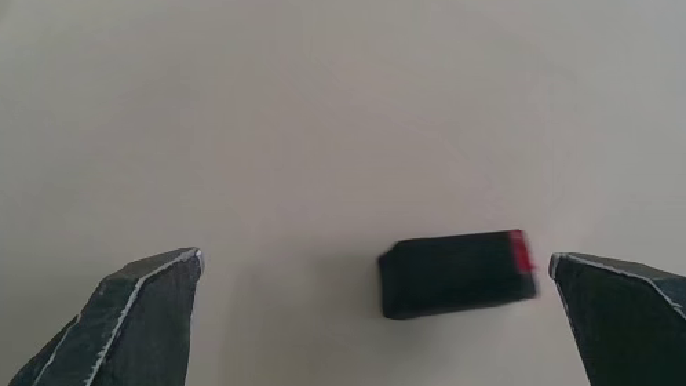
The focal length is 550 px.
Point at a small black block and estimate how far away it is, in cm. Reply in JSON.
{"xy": [473, 270], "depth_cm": 11.6}
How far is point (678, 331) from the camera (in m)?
0.07
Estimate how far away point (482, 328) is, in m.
0.12
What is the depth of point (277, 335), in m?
0.11
